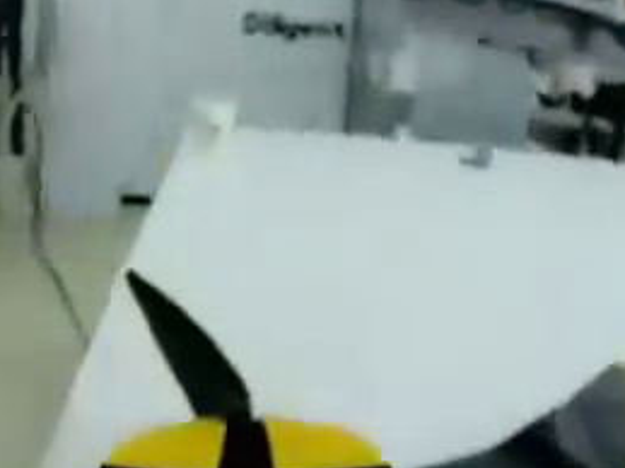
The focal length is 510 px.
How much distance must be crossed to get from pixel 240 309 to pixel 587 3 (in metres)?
2.387

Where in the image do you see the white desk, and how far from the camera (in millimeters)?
(418, 264), 536 millimeters

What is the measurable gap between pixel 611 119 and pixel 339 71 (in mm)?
1518

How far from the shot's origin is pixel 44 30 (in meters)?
1.963

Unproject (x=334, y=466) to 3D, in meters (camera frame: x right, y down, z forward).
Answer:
(0.005, 0.044, 0.090)

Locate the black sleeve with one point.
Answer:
[179,348]

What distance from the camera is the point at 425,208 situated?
27.33 inches

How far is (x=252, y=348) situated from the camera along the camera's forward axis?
14.81 inches

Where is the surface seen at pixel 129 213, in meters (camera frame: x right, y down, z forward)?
(-0.936, -0.099, 2.517)

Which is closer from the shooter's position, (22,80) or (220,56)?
(22,80)

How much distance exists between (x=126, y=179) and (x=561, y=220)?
7.113 ft

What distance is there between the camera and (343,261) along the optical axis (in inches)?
20.73

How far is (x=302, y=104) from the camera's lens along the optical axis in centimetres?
269.7

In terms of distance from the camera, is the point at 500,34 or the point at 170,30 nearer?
the point at 170,30

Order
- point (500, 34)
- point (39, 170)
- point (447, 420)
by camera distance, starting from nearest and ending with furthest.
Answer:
point (447, 420) < point (39, 170) < point (500, 34)

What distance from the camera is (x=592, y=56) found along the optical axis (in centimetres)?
277.6

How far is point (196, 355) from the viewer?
0.459 feet

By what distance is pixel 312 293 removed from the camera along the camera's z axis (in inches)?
18.17

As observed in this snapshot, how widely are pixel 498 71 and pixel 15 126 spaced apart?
2.224 metres
